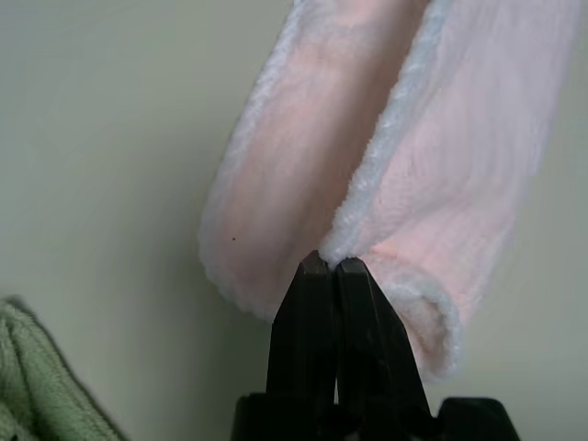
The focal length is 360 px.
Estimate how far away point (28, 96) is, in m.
0.193
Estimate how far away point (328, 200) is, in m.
0.158
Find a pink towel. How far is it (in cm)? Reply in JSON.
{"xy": [329, 175], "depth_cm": 16.4}
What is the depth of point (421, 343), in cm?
14.3
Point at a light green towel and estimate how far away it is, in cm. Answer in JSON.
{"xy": [43, 403], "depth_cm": 16.3}
